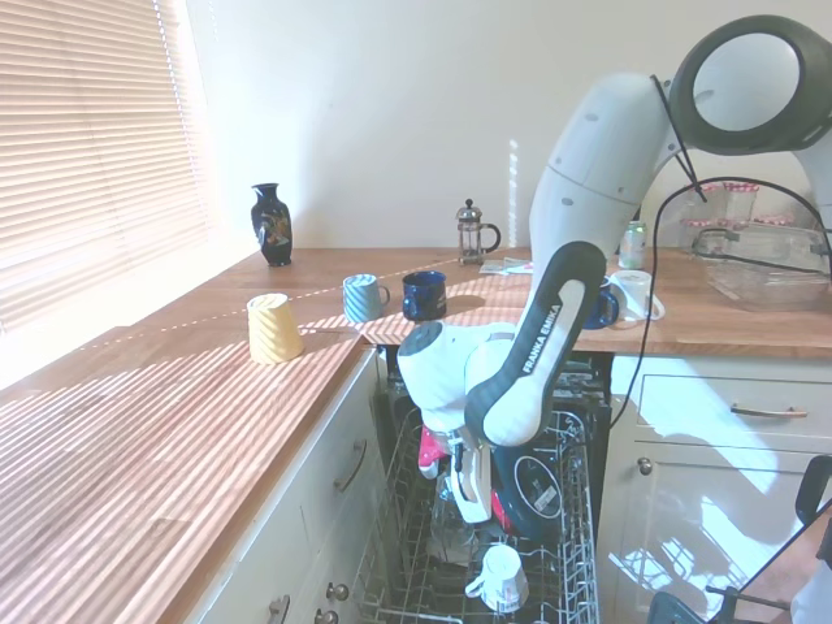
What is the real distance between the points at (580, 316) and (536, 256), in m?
0.078
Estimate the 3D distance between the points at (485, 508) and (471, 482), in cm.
4.4
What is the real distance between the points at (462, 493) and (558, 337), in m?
0.257
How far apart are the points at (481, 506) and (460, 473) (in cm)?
5.5
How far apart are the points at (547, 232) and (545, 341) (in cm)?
11.5
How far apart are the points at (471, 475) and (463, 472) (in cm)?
1.1
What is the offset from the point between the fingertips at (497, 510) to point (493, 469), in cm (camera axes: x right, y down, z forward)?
-0.4, -6.0, 1.3
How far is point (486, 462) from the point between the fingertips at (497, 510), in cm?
11.4
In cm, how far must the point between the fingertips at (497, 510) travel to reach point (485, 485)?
13.4
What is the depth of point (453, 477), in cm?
68.4
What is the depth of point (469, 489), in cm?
67.2
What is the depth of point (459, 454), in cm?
69.0
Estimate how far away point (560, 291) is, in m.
0.528
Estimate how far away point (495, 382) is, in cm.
56.9
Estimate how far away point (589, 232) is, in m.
0.526
